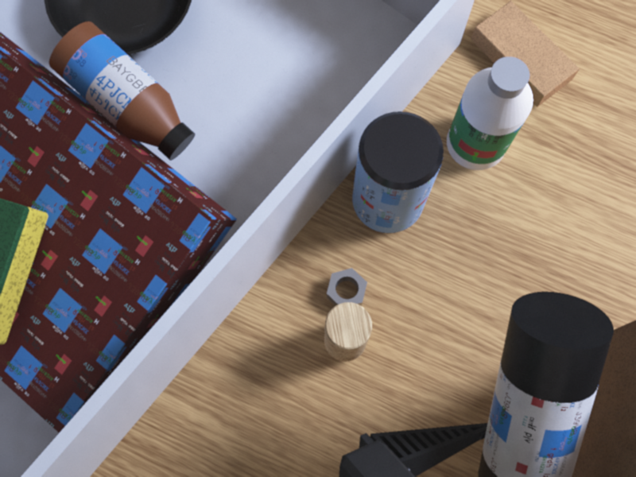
How far into the scene is the cylinder at (347, 331), counting from the camera? -> About 57.8 cm.
What's the z-distance of the bottle at (120, 89) from the camera? -> About 57.7 cm.
How far from the camera would you say the nut at (348, 277) is? -> About 65.5 cm.
Please report the distance between the lens and the box at (527, 47). -> About 71.0 cm.
Give me the depth of the point at (385, 109). -> About 65.2 cm.
Which is the more faraway one, the point at (435, 113) or the point at (198, 253)? -> The point at (435, 113).
